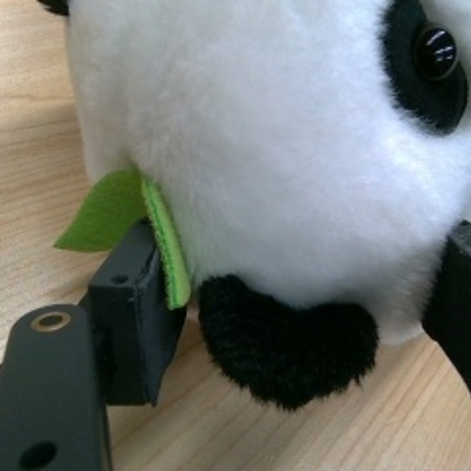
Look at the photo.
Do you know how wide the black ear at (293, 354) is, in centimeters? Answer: 1.9
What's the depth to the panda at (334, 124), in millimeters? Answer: 82
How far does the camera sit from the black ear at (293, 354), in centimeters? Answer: 8.7
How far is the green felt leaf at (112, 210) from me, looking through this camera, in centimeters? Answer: 9.8
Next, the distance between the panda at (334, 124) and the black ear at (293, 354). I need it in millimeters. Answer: 46
